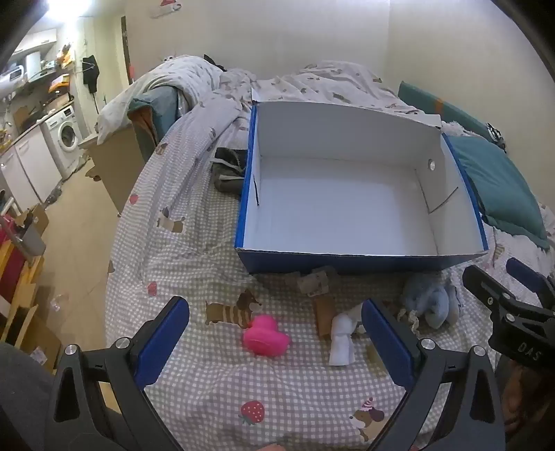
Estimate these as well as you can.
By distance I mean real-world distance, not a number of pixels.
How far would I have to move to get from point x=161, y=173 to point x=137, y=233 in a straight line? roughly 136 mm
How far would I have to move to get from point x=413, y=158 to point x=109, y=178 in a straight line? roughly 1047 mm
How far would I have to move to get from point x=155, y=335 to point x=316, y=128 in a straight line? roughly 342 mm
